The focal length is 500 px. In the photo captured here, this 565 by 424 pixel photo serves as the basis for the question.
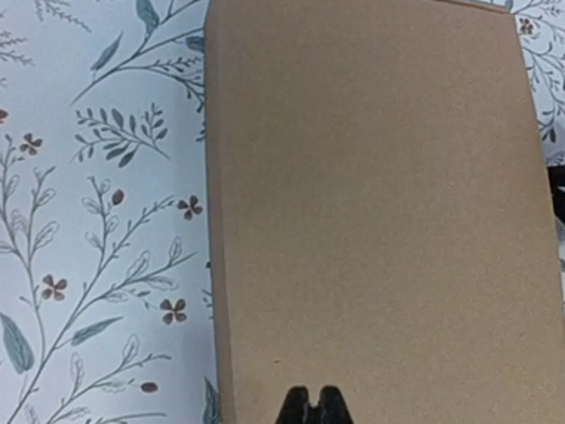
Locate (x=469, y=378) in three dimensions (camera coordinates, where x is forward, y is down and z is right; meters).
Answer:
(0.223, 0.082, 0.088)

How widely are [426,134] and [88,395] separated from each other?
0.214 meters

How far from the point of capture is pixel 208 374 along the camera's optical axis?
25.3 centimetres

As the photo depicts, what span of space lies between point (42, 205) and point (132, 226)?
0.049 m

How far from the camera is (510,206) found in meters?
0.245

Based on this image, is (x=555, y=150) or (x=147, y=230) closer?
(x=147, y=230)

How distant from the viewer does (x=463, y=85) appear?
248mm

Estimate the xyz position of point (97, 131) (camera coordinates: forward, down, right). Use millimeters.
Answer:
(256, -41, -100)

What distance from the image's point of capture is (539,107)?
0.344 m

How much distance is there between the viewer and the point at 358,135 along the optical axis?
22.7 cm

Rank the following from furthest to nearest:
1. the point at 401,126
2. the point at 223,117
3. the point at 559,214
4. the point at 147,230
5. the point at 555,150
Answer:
the point at 555,150, the point at 559,214, the point at 147,230, the point at 401,126, the point at 223,117

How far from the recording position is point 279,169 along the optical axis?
0.703ft

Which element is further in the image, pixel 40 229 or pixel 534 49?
pixel 534 49

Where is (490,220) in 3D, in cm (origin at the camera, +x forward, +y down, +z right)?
(24.0, 0.6, 10.4)

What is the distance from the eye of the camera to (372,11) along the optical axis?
23.9cm

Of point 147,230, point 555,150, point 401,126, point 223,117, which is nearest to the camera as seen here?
point 223,117

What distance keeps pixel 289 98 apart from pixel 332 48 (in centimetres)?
3.6

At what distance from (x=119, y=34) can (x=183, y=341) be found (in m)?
0.172

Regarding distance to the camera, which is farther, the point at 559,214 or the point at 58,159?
the point at 559,214

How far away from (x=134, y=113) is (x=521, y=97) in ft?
0.713

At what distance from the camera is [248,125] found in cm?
21.3

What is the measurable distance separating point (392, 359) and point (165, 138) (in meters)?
0.161

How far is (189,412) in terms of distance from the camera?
247mm
